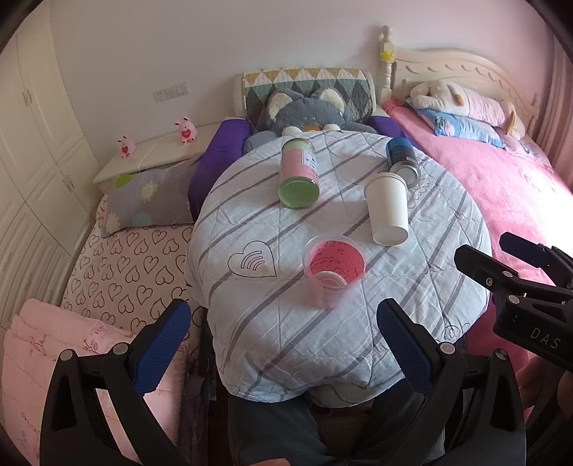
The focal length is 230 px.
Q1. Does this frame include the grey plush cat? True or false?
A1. True.

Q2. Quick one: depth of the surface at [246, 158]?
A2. 494 millimetres.

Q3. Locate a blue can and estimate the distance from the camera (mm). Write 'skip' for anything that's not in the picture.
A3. [402, 160], 357 millimetres

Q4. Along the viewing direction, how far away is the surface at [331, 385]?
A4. 297 millimetres.

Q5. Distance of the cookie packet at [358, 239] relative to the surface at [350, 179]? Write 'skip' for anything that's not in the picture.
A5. skip

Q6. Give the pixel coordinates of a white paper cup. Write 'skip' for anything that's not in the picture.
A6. [388, 211]

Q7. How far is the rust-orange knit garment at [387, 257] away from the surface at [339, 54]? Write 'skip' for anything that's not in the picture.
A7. skip

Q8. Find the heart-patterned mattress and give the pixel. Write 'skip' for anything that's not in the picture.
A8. [123, 273]

